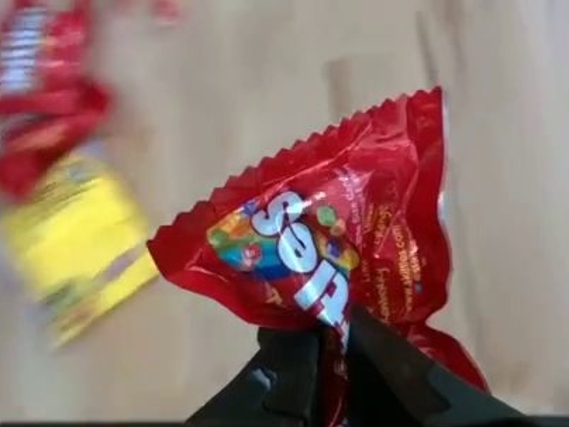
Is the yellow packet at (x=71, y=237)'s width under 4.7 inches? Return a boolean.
true
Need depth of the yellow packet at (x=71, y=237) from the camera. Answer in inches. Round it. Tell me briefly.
It's 8 inches away.
